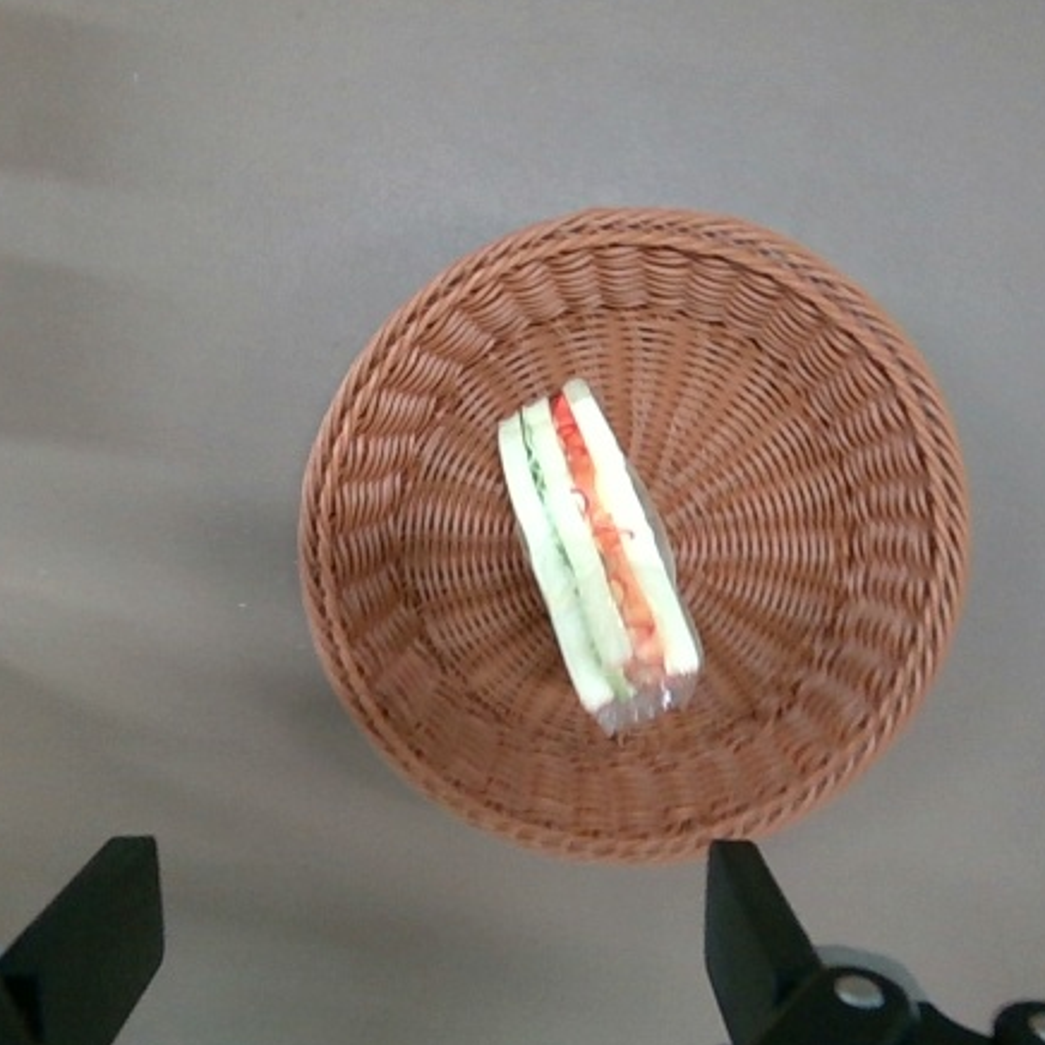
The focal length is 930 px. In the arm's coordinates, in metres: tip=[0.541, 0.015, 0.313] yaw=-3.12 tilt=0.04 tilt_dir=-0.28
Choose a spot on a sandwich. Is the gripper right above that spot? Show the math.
Sandwich: at (600, 554)
Spot straight below the gripper: (502, 569)
Offset right in the picture ≈ 0.042 m
Offset up in the picture ≈ 0.019 m
Picture right, in the arm's axes = (cos(yaw), sin(yaw)) = (cos(-3.12), sin(-3.12)) = (-1.000, -0.022)
Picture up, in the arm's axes = (-sin(yaw), cos(yaw)) = (0.022, -1.000)
Move = offset right × picture right + offset up × picture up = 0.042 × (-1.000, -0.022) + 0.019 × (0.022, -1.000) = (-0.042, -0.020) m
Target = tip + move = (0.541, 0.015) + (-0.042, -0.020) = (0.499, -0.005) m
Length of the move = √((-0.042)² + (-0.020)²) = 0.047 m
Lined up (within 0.02 m)? 0.047 ≥ 0.02, so no
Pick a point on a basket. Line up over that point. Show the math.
Basket: at (411, 375)
Spot straight below the gripper: (502, 569)
Offset right in the picture ≈ -0.038 m
Offset up in the picture ≈ 0.092 m
Picture right, in the arm's axes = (cos(yaw), sin(yaw)) = (cos(-3.12), sin(-3.12)) = (-1.000, -0.022)
Picture up, in the arm's axes = (-sin(yaw), cos(yaw)) = (0.022, -1.000)
Move = offset right × picture right + offset up × picture up = -0.038 × (-1.000, -0.022) + 0.092 × (0.022, -1.000) = (0.040, -0.091) m
Target = tip + move = (0.541, 0.015) + (0.040, -0.091) = (0.581, -0.076) m
Length of the move = √(0.040² + (-0.091)²) = 0.099 m
Lined up already (within 0.02 m)? 0.099 ≥ 0.02, so no
